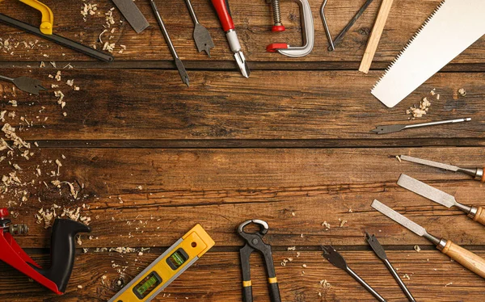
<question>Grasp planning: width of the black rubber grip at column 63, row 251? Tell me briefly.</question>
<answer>It measures about 3.5 cm.</answer>
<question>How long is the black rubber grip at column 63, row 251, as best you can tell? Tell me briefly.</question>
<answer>10.5 cm.</answer>
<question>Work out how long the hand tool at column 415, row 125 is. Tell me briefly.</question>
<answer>close to 15.4 cm</answer>
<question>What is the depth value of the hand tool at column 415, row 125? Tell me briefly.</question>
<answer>Around 97.0 cm.</answer>
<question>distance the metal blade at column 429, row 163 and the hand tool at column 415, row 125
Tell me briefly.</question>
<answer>My estimate is 6.2 cm.</answer>
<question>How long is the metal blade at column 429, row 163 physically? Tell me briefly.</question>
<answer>Around 9.3 cm, longest side.</answer>
